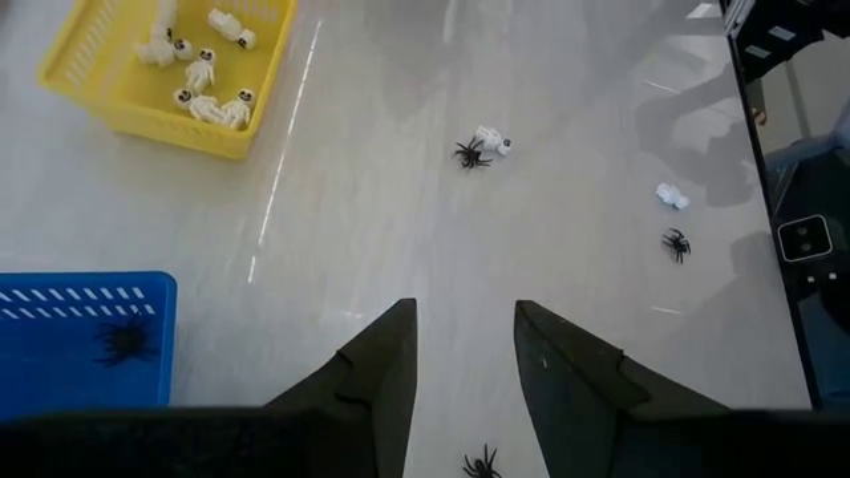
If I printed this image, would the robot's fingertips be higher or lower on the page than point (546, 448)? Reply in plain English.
The robot's fingertips are higher in the image.

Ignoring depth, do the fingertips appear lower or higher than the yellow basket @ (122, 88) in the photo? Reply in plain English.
In the photo, the fingertips appear lower than the yellow basket @ (122, 88).

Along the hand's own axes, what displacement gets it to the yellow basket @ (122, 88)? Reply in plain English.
The displacement from the fingertips to the yellow basket @ (122, 88) in the end-effector frame is 22.0 centimeters left, 5.6 centimeters up and 21.2 centimeters forward.

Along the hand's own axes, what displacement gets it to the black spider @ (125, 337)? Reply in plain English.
The displacement from the fingertips to the black spider @ (125, 337) in the end-effector frame is 18.7 centimeters left, 8.1 centimeters down and 11.7 centimeters forward.

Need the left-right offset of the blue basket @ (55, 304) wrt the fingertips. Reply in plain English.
The lateral move that lines the hand up with the blue basket @ (55, 304) is 20.6 centimeters left.

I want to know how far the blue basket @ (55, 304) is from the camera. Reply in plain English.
The z-distance from the camera to the blue basket @ (55, 304) is 22.3 centimeters.

